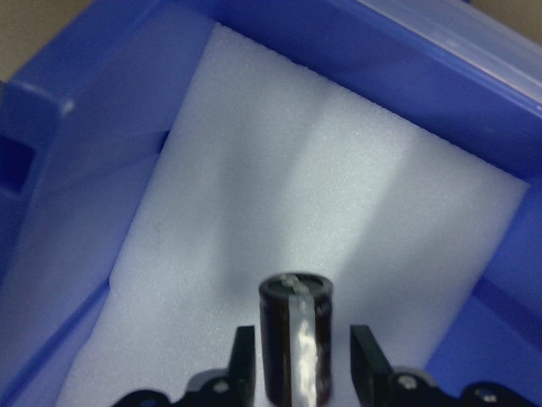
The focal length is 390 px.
* **side shift to align with the capacitor seen at 295,335:** left 3 mm
* **L/R of the blue bin seen at 85,127 w.r.t. gripper:** left
* **camera range to the blue bin seen at 85,127:** 110 mm
